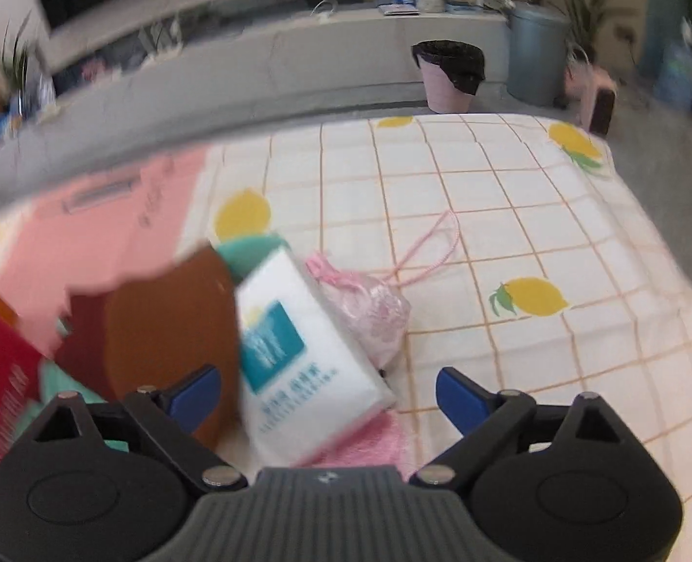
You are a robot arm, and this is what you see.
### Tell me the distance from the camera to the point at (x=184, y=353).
6.7 in

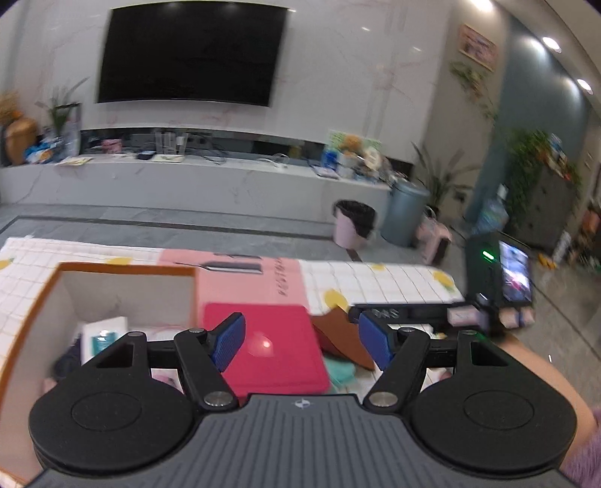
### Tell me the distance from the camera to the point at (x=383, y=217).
73.4 in

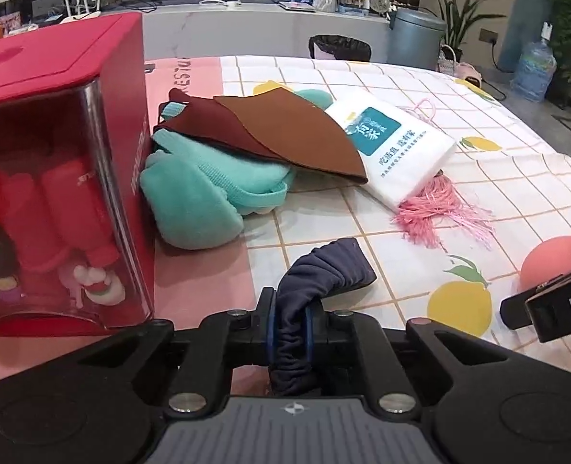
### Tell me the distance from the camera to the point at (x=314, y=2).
56.9 in

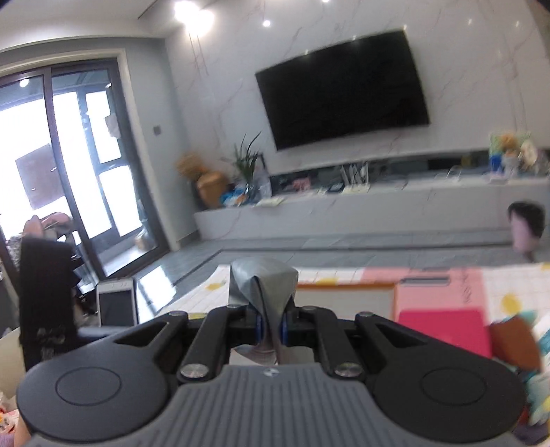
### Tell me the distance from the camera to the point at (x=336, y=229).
72.7 in

